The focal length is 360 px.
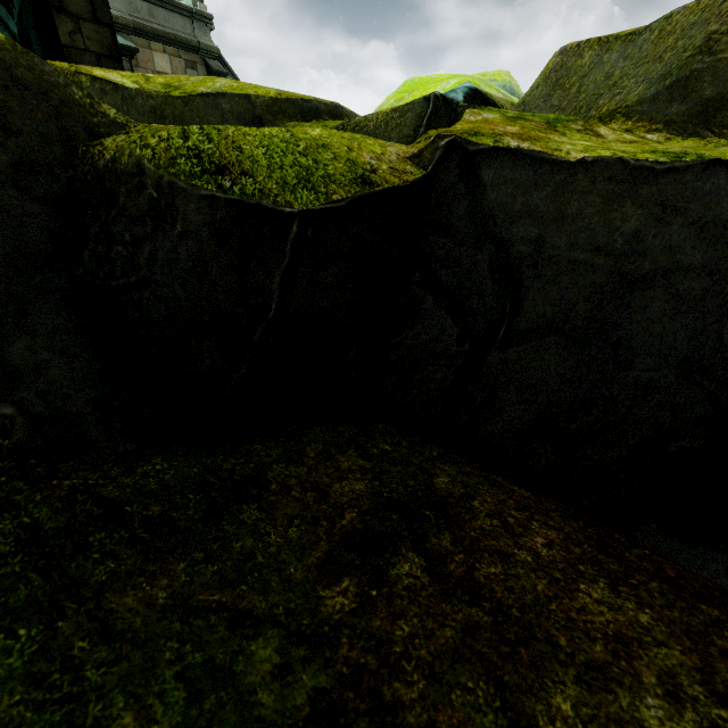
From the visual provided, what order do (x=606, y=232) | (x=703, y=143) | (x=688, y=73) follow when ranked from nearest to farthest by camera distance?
(x=606, y=232) < (x=703, y=143) < (x=688, y=73)

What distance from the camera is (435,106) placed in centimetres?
184

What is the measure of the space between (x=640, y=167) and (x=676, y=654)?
1.38 metres

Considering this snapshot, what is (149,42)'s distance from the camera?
13.0m

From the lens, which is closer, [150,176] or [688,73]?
[150,176]

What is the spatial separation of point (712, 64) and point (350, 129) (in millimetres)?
1661

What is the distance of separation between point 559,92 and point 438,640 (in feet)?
10.2

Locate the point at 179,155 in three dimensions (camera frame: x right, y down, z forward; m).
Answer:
(-0.51, -0.57, 1.00)

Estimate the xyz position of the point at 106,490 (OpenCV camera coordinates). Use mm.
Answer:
(-689, 339, 974)

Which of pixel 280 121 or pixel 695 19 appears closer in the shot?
pixel 695 19

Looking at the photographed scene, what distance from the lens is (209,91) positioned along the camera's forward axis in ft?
7.82

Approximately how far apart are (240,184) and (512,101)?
3.56 metres

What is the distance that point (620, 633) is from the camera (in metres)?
0.79

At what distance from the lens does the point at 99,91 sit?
223 centimetres

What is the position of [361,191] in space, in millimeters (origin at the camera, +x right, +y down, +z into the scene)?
(-8, -511, 1079)

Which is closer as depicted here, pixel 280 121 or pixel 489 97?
pixel 280 121

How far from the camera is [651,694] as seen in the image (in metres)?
0.68

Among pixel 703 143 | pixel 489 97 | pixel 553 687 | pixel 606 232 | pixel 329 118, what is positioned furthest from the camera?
pixel 489 97

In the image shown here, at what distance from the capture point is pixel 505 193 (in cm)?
125

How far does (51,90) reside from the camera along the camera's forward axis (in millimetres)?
951

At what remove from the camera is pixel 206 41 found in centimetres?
1444

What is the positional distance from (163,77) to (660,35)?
2.98 metres

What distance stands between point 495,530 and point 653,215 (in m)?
1.19
